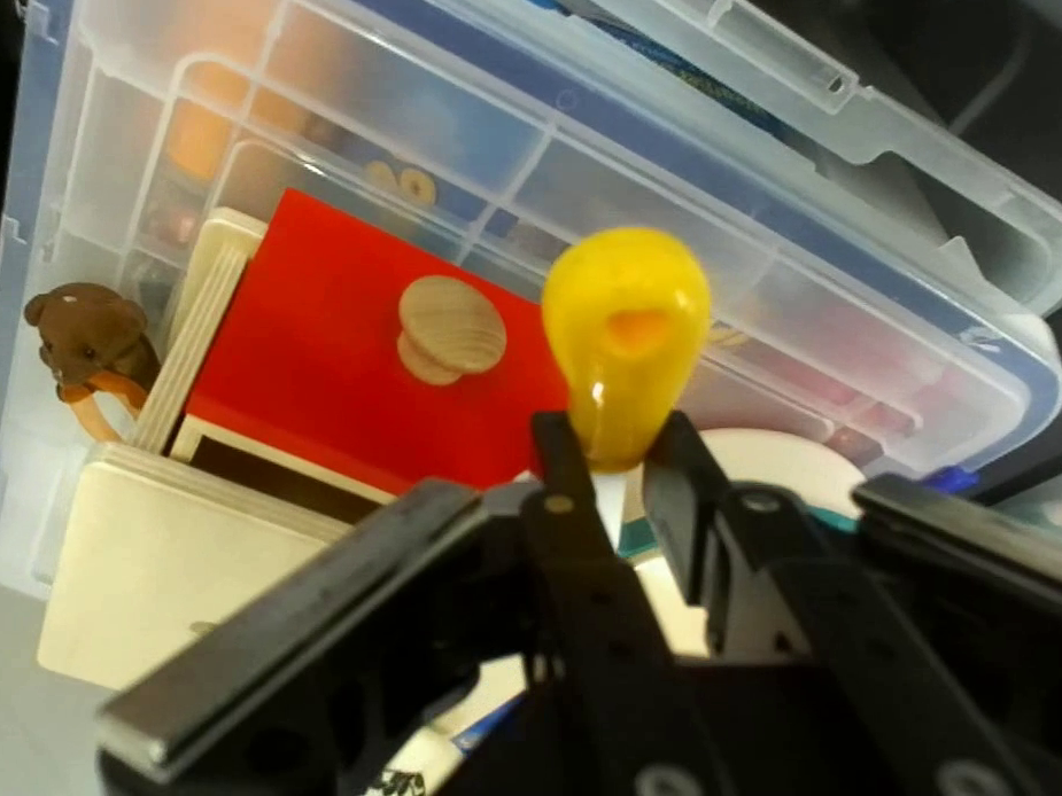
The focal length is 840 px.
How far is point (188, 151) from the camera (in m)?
0.272
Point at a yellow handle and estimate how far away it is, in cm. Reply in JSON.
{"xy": [626, 293], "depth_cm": 14.2}
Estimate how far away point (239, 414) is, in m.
0.194
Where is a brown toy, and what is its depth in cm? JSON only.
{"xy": [100, 358], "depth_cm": 30.5}
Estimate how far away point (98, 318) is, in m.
0.300
